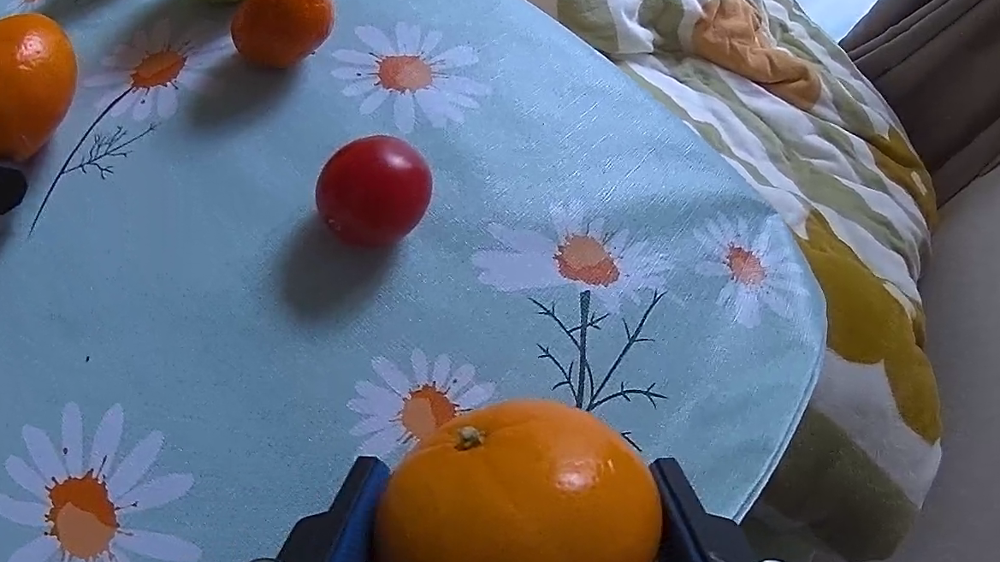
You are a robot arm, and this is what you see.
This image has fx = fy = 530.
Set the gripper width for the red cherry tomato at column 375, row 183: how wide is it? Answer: 31 millimetres
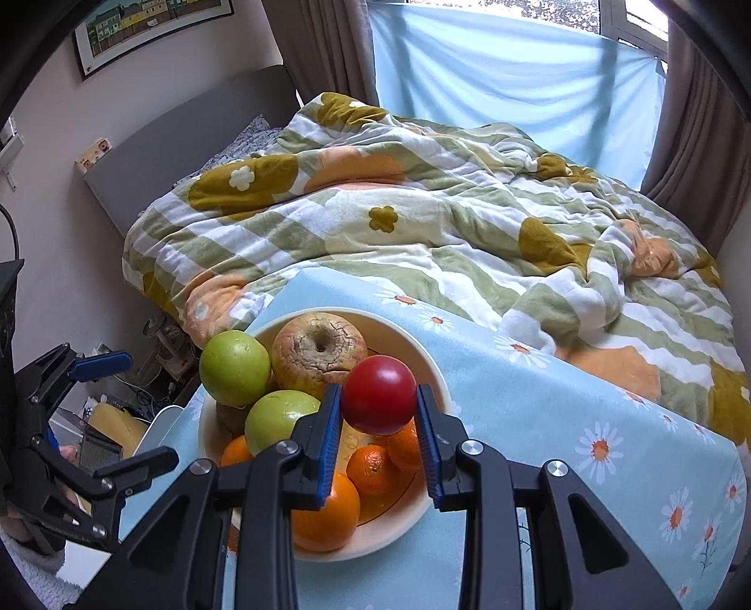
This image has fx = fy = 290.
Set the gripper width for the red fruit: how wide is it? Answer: 29 millimetres
